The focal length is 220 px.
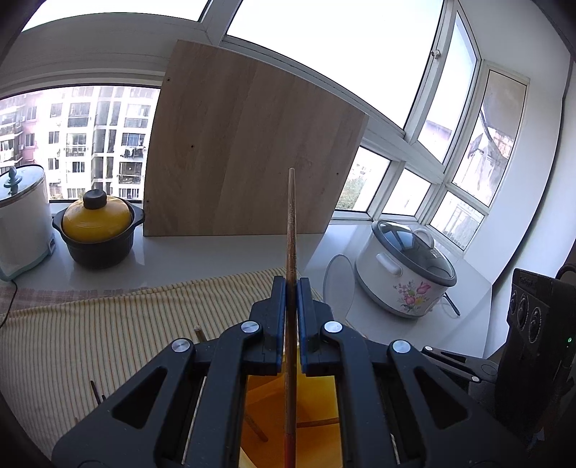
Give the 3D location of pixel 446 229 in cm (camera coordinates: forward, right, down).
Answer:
(140.1, 121.7, 1.1)

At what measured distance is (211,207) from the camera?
1.569ft

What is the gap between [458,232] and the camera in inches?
51.73

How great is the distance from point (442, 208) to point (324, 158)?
4.506ft

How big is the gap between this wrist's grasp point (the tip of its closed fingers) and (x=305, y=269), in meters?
0.409

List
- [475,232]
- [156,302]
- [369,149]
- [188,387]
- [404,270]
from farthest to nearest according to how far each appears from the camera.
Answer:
1. [475,232]
2. [369,149]
3. [404,270]
4. [156,302]
5. [188,387]

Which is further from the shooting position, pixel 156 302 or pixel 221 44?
pixel 221 44

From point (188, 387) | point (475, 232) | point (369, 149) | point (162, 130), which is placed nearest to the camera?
point (188, 387)

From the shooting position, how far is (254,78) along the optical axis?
372mm

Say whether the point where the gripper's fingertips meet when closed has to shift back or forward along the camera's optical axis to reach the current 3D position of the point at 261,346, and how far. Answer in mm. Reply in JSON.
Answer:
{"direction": "back", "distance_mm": 57}

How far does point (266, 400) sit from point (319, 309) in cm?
23.9

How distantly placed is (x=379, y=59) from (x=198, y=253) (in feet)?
2.835

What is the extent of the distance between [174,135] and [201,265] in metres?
0.262

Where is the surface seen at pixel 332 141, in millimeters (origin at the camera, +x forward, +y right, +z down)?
(564, 119, -235)

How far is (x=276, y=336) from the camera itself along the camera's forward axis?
0.076 metres

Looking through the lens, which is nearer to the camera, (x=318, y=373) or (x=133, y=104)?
(x=318, y=373)

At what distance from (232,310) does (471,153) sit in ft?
5.935

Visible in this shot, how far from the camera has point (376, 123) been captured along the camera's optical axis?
651 millimetres

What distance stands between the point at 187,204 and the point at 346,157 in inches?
18.02

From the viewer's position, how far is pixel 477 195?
1.165m

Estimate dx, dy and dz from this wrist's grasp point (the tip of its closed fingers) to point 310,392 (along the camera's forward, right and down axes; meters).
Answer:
(0.076, 0.025, 0.159)

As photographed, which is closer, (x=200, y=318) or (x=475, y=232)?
(x=200, y=318)

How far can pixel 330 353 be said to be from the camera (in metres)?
0.070

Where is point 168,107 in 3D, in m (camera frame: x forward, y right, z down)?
(0.319, -0.221, -0.219)

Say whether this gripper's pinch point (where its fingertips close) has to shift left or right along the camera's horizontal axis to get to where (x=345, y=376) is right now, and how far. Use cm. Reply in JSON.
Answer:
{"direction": "right", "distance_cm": 1.8}

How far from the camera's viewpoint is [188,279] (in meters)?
0.374

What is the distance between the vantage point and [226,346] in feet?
0.220
